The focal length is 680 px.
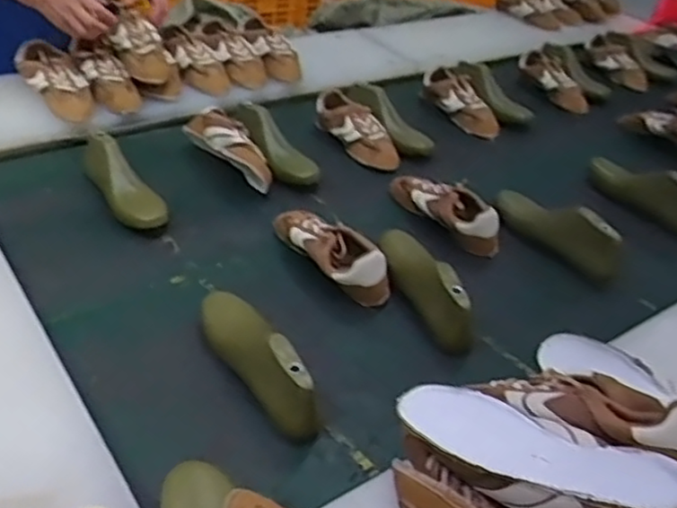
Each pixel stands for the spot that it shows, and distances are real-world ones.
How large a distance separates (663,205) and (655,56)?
991 mm

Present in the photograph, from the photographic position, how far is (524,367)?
900mm

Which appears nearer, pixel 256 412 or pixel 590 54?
pixel 256 412

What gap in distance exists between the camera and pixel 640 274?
106.9 centimetres

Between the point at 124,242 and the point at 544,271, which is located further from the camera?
the point at 544,271

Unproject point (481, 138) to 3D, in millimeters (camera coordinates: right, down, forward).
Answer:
(315, -254, 1506)

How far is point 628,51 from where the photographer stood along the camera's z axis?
208.0 cm

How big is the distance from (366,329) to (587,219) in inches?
16.50

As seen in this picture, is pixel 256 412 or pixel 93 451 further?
pixel 256 412

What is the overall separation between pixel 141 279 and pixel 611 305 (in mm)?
710

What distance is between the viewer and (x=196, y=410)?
77.3 cm

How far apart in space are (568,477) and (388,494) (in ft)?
0.58

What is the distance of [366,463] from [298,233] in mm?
374

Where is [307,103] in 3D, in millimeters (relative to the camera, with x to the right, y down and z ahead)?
(-64, -310, 1408)

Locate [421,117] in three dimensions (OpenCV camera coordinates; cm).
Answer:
(19.0, -31.3, 156.3)

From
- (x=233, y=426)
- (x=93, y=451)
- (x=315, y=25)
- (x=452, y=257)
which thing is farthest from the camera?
(x=315, y=25)

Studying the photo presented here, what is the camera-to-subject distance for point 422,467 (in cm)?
65.0

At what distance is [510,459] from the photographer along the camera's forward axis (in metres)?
0.56

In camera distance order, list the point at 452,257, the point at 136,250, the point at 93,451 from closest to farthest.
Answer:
the point at 93,451, the point at 136,250, the point at 452,257

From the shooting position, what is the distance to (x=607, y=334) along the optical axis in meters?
1.04

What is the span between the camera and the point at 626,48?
6.845ft

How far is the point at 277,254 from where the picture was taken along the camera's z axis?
1.03 metres

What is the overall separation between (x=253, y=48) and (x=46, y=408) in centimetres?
101.6
